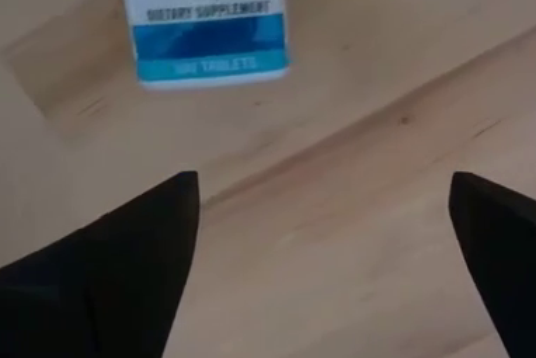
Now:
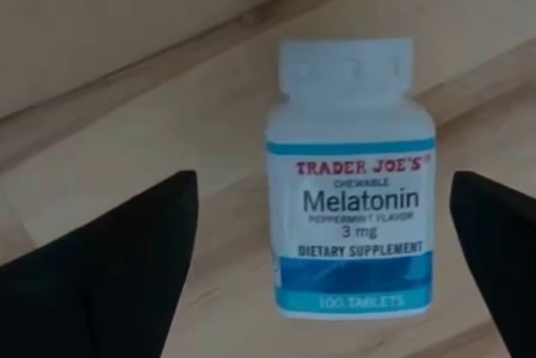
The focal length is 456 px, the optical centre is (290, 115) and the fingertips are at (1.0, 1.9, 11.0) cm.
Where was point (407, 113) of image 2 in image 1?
out of view
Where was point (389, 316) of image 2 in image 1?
[244, 80]
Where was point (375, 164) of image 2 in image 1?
out of view
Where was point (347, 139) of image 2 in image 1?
out of view
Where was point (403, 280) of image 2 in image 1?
[253, 41]
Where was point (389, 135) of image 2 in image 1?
out of view
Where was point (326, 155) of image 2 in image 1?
out of view
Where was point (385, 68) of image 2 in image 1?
out of view
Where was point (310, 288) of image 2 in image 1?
[164, 55]
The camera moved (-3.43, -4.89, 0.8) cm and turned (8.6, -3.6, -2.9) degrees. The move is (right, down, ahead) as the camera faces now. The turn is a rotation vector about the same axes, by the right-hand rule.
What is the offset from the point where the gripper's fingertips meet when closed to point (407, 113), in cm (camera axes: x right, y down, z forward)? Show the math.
Match in image 1: out of view, so can't triangulate
Depth by eye ≈ 12.6 cm
Right of the camera = (x − centre x) × depth ÷ focal length = (407 − 290) × 12.6 ÷ 456 = 3.2 cm
Down from the camera = (y − centre y) × depth ÷ focal length = (113 − 115) × 12.6 ÷ 456 = -0.1 cm
Offset = (right, down, depth) − fingertips = (3.2, -0.1, 12.6) − (1.0, 1.9, 11.0) = (2.2, -2.0, 1.6) cm
Between the fingers? no
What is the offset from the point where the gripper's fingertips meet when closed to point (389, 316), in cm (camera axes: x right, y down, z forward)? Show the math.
Match in image 1: (244, 80)
Lens distortion: small
Corrected for the turn = (244, 80) rotated by (-8.6, 3.6, 2.9) degrees = (273, 147)
Disparity in y = 147 − 316 = -169 px
Pixels from centre = 147 − 115 = 32 px
Depth = (focal length × move down − pixels from centre × move ahead) ÷ disparity = (456 × (-4.89) − 32 × 0.8) ÷ (-169) = (-2229.84 − 25.6) ÷ (-169) = -2255.44 ÷ (-169) = 13.3 cm
Right of the camera = (x − centre x) × depth ÷ focal length = (389 − 290) × 13.3 ÷ 456 = 2.9 cm
Down from the camera = (y − centre y) × depth ÷ focal length = (316 − 115) × 13.3 ÷ 456 = 5.9 cm
Offset = (right, down, depth) − fingertips = (2.9, 5.9, 13.3) − (1.0, 1.9, 11.0) = (1.9, 4.0, 2.3) cm
Between the fingers? no
